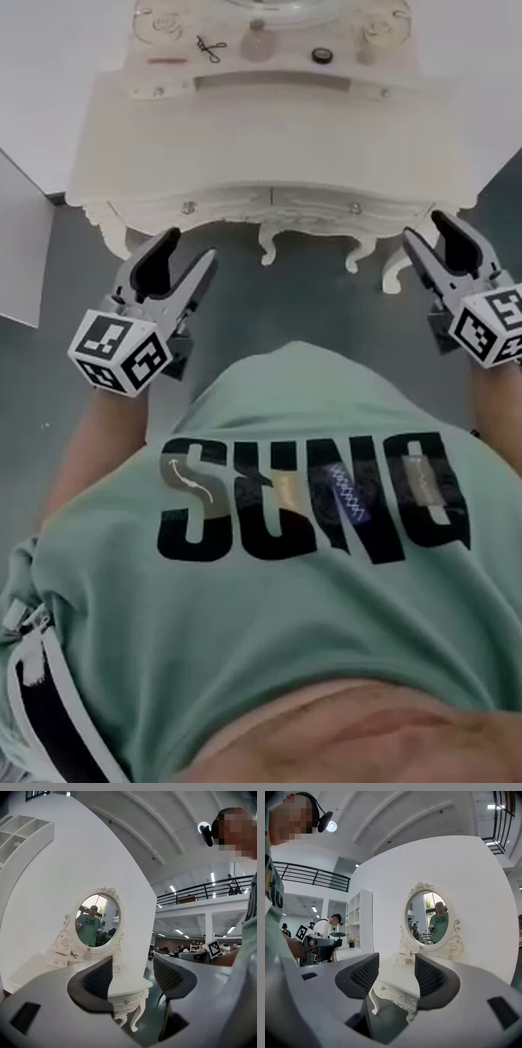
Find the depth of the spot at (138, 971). about 1.00 m
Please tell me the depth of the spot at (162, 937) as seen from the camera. about 6.40 m
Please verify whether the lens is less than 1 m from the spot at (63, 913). yes
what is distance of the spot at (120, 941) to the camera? about 0.85 m
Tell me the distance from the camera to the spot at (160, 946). about 6.30 m
